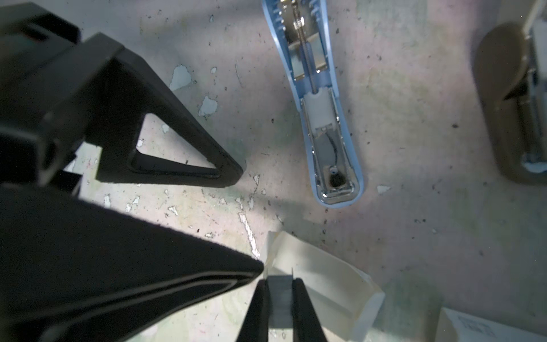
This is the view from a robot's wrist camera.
Which vertical direction in the image should the gripper move in to avoid contact with the blue plastic stapler located at (325,118)?
Answer: down
Does the gripper lie to the left of the blue plastic stapler located at (325,118)? Yes or no?
Answer: yes
The blue plastic stapler located at (325,118) doesn't move. Which direction in the frame, up or down, does the staples located at (281,305) have to travel to reach it?
Answer: up
